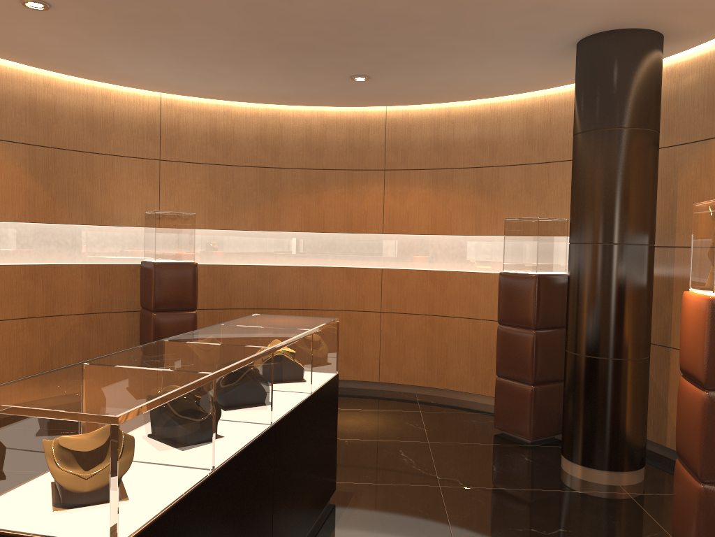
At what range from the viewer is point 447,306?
276 inches

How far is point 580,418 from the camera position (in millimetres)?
4658

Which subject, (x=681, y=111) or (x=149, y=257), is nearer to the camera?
(x=681, y=111)

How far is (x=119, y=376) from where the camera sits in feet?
7.32

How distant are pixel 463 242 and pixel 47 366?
451 cm

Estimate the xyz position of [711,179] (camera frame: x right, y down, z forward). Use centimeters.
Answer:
(271, -68, 473)

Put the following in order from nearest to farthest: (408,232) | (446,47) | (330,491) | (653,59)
(330,491)
(653,59)
(446,47)
(408,232)

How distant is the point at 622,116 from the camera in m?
4.45

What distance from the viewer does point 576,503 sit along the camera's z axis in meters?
4.21

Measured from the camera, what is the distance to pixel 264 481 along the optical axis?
2857 millimetres

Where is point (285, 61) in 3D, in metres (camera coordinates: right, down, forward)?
(-0.63, -1.82, 5.44)

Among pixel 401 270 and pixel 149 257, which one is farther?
pixel 401 270

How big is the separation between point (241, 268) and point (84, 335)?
183 cm

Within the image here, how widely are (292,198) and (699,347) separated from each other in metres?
4.97

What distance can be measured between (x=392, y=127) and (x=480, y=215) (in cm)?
147

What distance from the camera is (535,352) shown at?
5.42 meters

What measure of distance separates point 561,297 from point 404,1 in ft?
9.61

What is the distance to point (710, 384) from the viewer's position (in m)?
3.19

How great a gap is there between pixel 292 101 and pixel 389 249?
2017mm

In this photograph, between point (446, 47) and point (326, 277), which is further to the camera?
point (326, 277)

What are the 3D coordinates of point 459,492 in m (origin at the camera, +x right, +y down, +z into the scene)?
(0.72, 1.57, 4.35)

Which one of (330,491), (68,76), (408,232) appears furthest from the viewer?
(408,232)

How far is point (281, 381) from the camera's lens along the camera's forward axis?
120 inches
